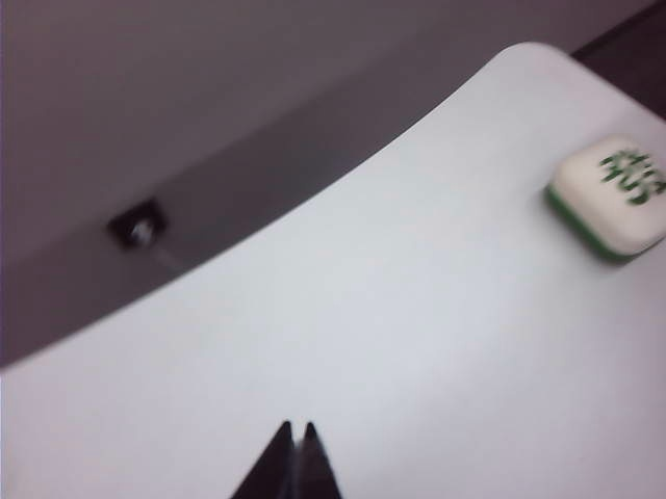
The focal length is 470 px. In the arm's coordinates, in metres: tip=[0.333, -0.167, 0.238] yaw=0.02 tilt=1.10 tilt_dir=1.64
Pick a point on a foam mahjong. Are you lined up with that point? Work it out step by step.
Foam mahjong: at (614, 195)
Going straight down, the gripper lands: below the image
Gap right in the image ≈ 0.222 m
Gap up in the image ≈ 0.253 m
Image right, in the arm's axes = (cos(yaw), sin(yaw)) = (cos(0.02), sin(0.02)) = (1.000, 0.020)
Image up, in the arm's axes = (-sin(yaw), cos(yaw)) = (-0.020, 1.000)
Move = gap right × image right + gap up × image up = 0.222 × (1.000, 0.020) + 0.253 × (-0.020, 1.000) = (0.217, 0.257) m
Target = tip + move = (0.333, -0.167) + (0.217, 0.257) = (0.550, 0.090) m
Length of the move = √(0.217² + 0.257²) = 0.336 m
Lined up (within 0.02 m)? 0.336 ≥ 0.02, so no
